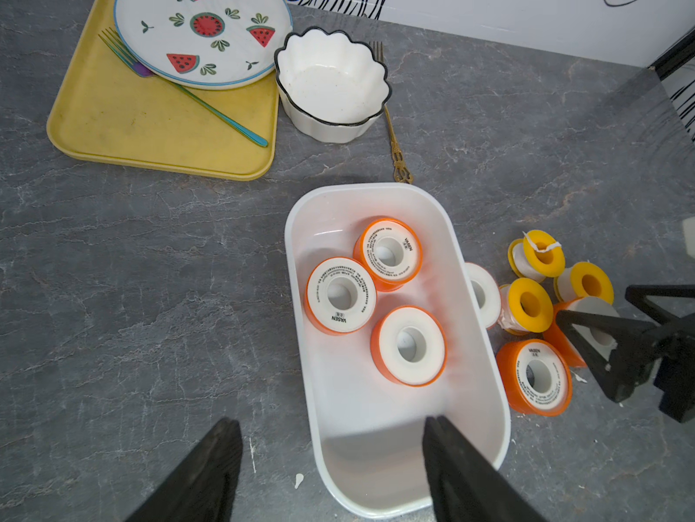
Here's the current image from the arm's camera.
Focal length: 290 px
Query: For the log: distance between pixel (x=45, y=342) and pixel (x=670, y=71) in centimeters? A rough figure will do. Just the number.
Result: 109
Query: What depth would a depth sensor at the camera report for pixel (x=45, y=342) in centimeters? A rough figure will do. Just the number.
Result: 23
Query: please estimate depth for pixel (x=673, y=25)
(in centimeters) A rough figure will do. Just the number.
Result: 58
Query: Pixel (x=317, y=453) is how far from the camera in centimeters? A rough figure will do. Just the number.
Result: 20
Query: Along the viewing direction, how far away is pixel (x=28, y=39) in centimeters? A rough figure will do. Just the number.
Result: 31
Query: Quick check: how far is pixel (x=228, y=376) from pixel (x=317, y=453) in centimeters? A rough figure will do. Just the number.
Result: 11
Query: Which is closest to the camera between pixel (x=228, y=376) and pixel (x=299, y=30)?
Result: pixel (x=228, y=376)
